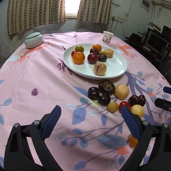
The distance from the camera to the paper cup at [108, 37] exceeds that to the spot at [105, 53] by 0.11 meters.
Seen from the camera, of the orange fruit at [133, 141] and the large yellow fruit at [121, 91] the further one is the large yellow fruit.
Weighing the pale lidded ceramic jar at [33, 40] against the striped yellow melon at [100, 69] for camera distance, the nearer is the striped yellow melon.
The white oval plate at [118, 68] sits 0.30 meters from the camera.
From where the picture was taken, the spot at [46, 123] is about 0.07 meters away.
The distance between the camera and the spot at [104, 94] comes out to 0.20 meters.
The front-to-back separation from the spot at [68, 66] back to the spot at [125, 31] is 0.84 meters.
